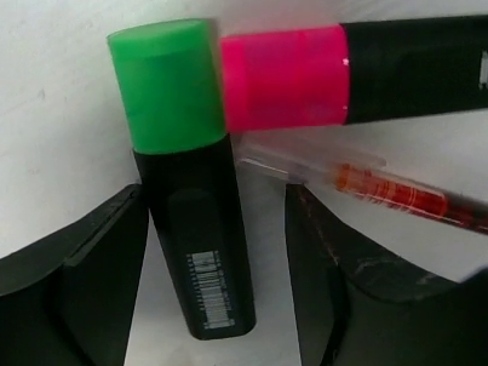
How far would the fingers have to move in a straight line to touch the green-capped black highlighter located at (183,190)? Roughly is fine.
Answer: 22 millimeters
Report the distance the pink-capped black highlighter located at (423,74) lies ahead of the fingertips along the gripper's heading. Roughly is fine.
Answer: 8 millimeters
How far is the red pen located at (435,204) from the end effector fingertips? Roughly is fine.
Answer: 69 millimeters
left or right of the gripper, the pink-capped black highlighter located at (423,74)?
Answer: right
